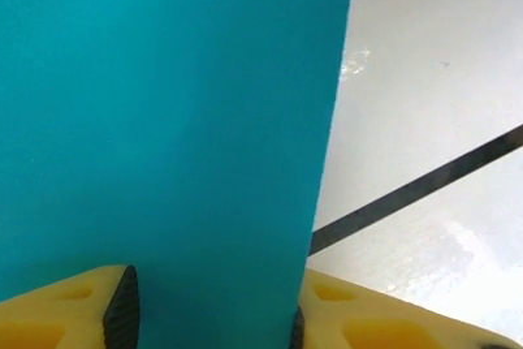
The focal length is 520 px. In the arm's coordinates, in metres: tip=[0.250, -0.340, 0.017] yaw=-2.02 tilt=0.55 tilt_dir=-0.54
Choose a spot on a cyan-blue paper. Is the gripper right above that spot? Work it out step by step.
Cyan-blue paper: at (109, 48)
Spot straight below the gripper: (203, 280)
Offset right in the picture ≈ -0.019 m
Offset up in the picture ≈ 0.046 m
Picture right, in the arm's axes = (cos(yaw), sin(yaw)) = (cos(-2.02), sin(-2.02)) = (-0.434, -0.901)
Picture up, in the arm's axes = (-sin(yaw), cos(yaw)) = (0.901, -0.434)
Move = offset right × picture right + offset up × picture up = -0.019 × (-0.434, -0.901) + 0.046 × (0.901, -0.434) = (0.050, -0.003) m
Target = tip + move = (0.250, -0.340) + (0.050, -0.003) = (0.300, -0.343) m
Length of the move = √(0.050² + (-0.003)²) = 0.050 m
Lined up (within 0.02 m)? 0.050 ≥ 0.02, so no
